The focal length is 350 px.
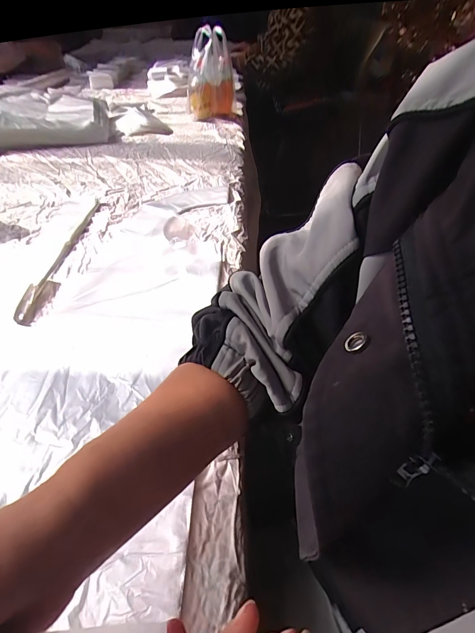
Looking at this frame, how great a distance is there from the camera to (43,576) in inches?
6.01

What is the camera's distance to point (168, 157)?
846 mm

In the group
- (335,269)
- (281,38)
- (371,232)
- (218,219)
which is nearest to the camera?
(371,232)

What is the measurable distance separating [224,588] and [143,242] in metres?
0.475

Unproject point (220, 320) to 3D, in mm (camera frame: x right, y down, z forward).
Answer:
(-13, 3, 267)

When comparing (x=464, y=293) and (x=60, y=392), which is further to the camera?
(x=60, y=392)

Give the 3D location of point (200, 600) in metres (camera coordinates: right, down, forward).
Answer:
(-0.028, 0.215, 0.263)

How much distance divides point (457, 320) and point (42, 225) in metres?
0.681

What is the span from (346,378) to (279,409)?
0.418 feet

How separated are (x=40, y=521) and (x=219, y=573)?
177mm

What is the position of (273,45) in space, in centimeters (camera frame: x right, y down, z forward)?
(15.6, -117.2, 150.5)

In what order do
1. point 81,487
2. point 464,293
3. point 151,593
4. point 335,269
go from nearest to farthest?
point 464,293 < point 81,487 < point 335,269 < point 151,593

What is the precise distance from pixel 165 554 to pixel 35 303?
36.9 cm

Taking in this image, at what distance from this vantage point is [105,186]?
0.745 meters

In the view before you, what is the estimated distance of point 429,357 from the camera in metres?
0.123

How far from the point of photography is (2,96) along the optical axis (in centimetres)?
95.1

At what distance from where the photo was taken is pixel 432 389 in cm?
12.2

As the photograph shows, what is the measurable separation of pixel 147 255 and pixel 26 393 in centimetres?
26.7

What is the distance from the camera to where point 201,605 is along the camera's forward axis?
10.29 inches

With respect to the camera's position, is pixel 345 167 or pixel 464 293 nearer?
pixel 464 293

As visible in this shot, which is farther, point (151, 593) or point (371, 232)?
point (151, 593)

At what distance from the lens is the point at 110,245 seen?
0.586 m

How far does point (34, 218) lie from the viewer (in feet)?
2.093
